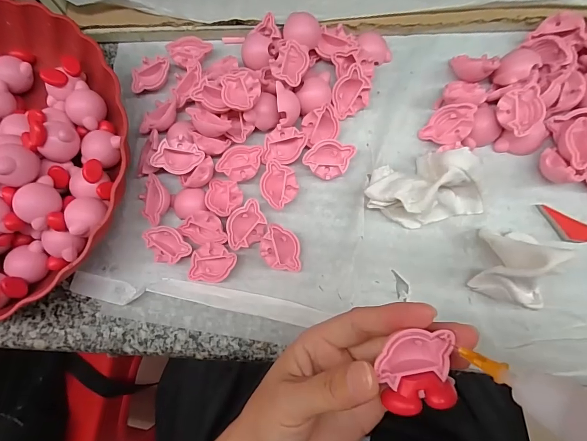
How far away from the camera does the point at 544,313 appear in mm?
245

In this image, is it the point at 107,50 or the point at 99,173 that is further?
the point at 107,50

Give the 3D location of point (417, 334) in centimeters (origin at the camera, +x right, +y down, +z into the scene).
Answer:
(5.3, 5.0, 15.4)

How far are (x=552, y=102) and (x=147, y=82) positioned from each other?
30.3 cm

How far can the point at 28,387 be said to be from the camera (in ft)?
1.48

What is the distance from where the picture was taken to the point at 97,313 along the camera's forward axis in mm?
250

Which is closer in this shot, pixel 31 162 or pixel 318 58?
pixel 31 162

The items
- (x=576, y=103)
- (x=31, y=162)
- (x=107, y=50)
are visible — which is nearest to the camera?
(x=31, y=162)

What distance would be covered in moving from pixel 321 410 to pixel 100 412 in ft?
1.58

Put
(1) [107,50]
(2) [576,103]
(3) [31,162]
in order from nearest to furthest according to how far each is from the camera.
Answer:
(3) [31,162] < (2) [576,103] < (1) [107,50]

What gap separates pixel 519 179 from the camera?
262 mm

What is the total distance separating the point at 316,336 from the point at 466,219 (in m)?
0.14

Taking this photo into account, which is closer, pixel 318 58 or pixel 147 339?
pixel 147 339

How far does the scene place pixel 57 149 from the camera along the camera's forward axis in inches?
9.07

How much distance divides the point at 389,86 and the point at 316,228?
0.413ft

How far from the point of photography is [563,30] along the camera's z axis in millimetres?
265

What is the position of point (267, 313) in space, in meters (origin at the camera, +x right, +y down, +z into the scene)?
(-0.019, 0.066, 0.242)

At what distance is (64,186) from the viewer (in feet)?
0.78

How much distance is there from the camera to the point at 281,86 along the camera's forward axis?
0.24 meters

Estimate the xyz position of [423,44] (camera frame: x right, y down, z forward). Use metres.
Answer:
(0.101, -0.137, 0.278)

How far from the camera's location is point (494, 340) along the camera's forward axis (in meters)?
0.24

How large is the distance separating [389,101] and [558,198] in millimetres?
136

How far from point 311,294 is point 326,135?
11.9 cm
